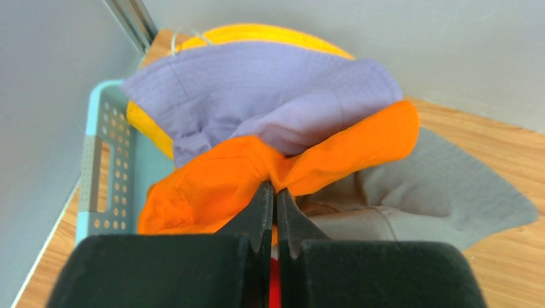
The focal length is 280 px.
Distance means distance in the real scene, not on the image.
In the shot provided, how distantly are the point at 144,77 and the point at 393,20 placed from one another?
271 millimetres

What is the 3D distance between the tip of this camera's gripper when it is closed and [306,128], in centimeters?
7.9

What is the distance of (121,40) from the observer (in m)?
0.41

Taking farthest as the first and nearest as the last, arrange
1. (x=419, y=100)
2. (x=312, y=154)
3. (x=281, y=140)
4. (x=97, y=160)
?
1. (x=419, y=100)
2. (x=97, y=160)
3. (x=281, y=140)
4. (x=312, y=154)

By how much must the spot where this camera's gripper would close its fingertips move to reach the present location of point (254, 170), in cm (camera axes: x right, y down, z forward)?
(-1.2, -1.1, 0.3)

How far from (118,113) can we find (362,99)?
285 millimetres

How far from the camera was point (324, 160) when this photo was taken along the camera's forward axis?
15.0 centimetres

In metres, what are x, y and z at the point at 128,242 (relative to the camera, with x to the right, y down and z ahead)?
(-0.018, 0.011, 0.034)

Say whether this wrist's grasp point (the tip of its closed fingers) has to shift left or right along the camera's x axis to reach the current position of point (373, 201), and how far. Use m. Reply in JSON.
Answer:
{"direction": "right", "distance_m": 0.086}

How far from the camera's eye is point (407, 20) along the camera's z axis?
29.2 cm

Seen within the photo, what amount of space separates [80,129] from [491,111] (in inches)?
22.59

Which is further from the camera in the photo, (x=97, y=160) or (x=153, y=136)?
(x=153, y=136)

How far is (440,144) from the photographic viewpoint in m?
0.26

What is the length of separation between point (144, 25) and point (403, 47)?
14.55 inches

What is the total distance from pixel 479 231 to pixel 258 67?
24.5cm

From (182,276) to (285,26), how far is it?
1.211ft

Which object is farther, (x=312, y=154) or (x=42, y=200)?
(x=42, y=200)

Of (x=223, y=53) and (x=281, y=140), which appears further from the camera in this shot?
(x=223, y=53)

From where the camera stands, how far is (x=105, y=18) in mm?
367

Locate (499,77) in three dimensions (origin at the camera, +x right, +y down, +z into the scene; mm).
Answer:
(264, -95, 326)

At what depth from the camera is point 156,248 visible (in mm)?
33

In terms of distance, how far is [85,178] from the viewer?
0.28 metres

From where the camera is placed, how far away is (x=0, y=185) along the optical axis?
296 mm

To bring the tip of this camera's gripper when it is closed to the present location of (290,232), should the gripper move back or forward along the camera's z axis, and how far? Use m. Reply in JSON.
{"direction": "back", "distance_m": 0.066}

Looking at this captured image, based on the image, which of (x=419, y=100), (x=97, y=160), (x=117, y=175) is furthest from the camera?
(x=419, y=100)

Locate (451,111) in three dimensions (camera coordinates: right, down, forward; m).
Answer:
(0.256, -0.066, 0.404)

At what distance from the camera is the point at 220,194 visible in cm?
16.0
